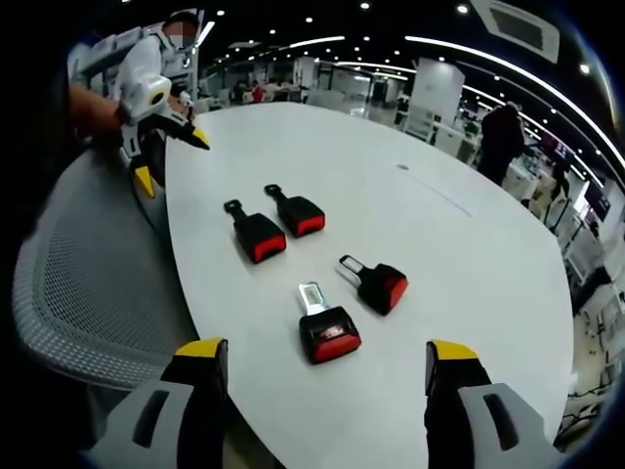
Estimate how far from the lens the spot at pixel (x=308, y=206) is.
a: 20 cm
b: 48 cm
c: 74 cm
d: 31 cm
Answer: d: 31 cm
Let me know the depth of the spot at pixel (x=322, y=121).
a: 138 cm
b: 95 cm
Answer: b: 95 cm
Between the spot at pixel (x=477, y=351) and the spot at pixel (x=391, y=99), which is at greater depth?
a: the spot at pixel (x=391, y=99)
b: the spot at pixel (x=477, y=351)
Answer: a: the spot at pixel (x=391, y=99)
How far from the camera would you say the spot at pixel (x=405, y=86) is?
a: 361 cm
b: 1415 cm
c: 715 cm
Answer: a: 361 cm
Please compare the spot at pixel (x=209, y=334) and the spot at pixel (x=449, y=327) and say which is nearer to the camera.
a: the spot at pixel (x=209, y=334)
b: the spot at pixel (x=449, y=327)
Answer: a: the spot at pixel (x=209, y=334)
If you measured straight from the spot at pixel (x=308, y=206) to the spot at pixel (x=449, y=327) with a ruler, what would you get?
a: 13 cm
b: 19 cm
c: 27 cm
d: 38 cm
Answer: c: 27 cm
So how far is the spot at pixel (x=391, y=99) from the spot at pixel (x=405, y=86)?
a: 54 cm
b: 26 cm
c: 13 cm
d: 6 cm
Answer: a: 54 cm
